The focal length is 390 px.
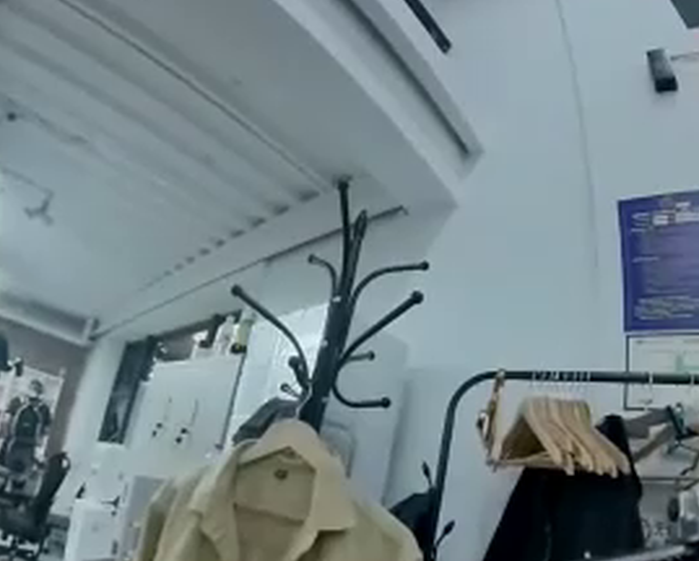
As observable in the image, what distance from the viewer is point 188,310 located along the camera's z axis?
360.1cm

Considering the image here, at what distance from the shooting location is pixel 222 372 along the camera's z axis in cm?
138.4

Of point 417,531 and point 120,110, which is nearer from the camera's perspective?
point 417,531

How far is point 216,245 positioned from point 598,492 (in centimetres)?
286.1

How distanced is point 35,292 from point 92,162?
281.5cm

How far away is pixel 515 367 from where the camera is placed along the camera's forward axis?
111.1 cm

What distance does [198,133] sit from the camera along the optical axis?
195.1 cm

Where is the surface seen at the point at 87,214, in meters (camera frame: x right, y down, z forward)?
(-1.982, -0.598, 2.765)

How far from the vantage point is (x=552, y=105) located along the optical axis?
5.137ft

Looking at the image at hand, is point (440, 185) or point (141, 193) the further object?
point (141, 193)

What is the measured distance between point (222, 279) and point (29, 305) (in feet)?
9.822

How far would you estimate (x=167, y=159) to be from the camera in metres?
2.156

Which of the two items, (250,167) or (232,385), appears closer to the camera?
(232,385)

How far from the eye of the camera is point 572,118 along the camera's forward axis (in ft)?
4.765

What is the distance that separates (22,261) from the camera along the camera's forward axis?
354.1 cm

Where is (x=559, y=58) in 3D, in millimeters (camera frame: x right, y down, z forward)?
(935, -1061, 1666)

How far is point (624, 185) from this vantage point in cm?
116.6

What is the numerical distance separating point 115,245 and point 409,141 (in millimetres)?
2815

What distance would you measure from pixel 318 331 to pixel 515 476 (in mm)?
698

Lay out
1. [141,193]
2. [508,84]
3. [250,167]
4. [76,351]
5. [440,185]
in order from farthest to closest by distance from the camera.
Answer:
1. [76,351]
2. [141,193]
3. [250,167]
4. [508,84]
5. [440,185]

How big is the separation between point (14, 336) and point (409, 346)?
4.670m

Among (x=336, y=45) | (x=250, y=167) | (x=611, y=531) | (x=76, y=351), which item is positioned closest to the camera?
(x=611, y=531)

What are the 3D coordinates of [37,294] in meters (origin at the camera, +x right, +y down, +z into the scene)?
(-3.658, -0.029, 3.987)
